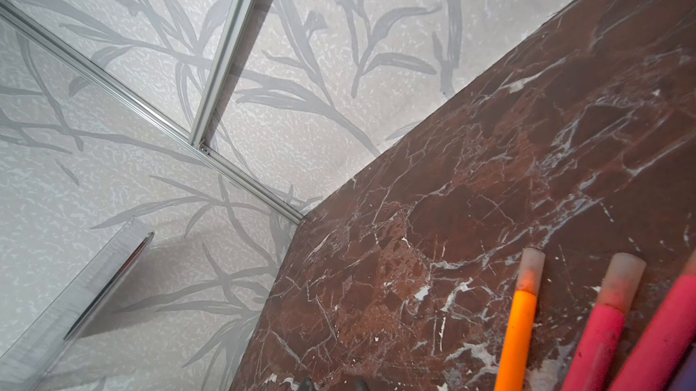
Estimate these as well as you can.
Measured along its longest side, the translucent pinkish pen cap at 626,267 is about 3 centimetres.
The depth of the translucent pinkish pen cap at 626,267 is 17 centimetres.
